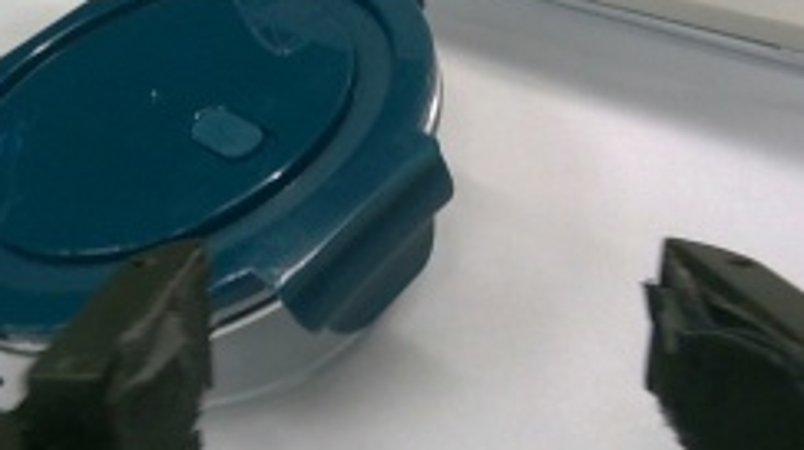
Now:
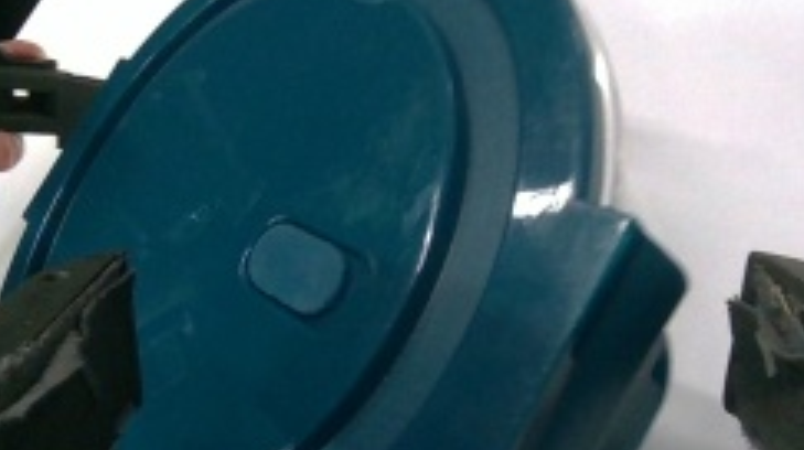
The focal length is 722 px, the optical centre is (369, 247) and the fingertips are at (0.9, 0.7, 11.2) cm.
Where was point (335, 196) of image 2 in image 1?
[263, 102]
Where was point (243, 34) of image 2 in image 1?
[211, 6]
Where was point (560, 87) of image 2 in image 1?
[420, 84]
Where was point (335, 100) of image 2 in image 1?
[273, 59]
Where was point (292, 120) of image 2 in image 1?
[239, 62]
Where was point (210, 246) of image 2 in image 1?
[164, 114]
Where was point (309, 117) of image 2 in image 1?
[252, 63]
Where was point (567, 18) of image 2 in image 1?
[430, 56]
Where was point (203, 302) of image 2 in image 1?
[154, 145]
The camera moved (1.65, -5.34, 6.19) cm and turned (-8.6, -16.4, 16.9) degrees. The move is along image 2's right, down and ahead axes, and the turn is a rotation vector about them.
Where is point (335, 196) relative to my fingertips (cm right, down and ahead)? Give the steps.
Match in image 1: (263, 102)
Lens distortion: small
With the camera's turn undone = (263, 102) rotated by (8.6, 16.4, -16.9) degrees = (413, -4)
Shift in y = -4 − 196 = -200 px
Pixels from centre = -4 − 247 = -251 px
Depth = (focal length × move down − pixels from centre × move ahead) / shift = (722 × (-5.34) − (-251) × 6.19) / (-200) = (-3855.48 − (-1553.69)) / (-200) = -2301.79 / (-200) = 11.5 cm
Right of the camera = (x − centre x) × depth / focal length = (335 − 369) × 11.5 / 722 = -0.5 cm
Down from the camera = (y − centre y) × depth / focal length = (196 − 247) × 11.5 / 722 = -0.8 cm
Offset = (right, down, depth) − fingertips = (-0.5, -0.8, 11.5) − (0.9, 0.7, 11.2) = (-1.4, -1.5, 0.3) cm
Between the fingers? maybe
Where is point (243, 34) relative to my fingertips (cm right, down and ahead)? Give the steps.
Match in image 1: (211, 6)
Lens distortion: small
With the camera's turn undone = (211, 6) rotated by (8.6, 16.4, -16.9) degrees = (334, -81)
Shift in y = -81 − 34 = -115 px
Pixels from centre = -81 − 247 = -328 px
Depth = (focal length × move down − pixels from centre × move ahead) / shift = (722 × (-5.34) − (-328) × 6.19) / (-115) = (-3855.48 − (-2030.32)) / (-115) = -1825.16 / (-115) = 15.9 cm
Right of the camera = (x − centre x) × depth / focal length = (243 − 369) × 15.9 / 722 = -2.8 cm
Down from the camera = (y − centre y) × depth / focal length = (34 − 247) × 15.9 / 722 = -4.7 cm
Offset = (right, down, depth) − fingertips = (-2.8, -4.7, 15.9) − (0.9, 0.7, 11.2) = (-3.7, -5.4, 4.7) cm
Between the fingers? no
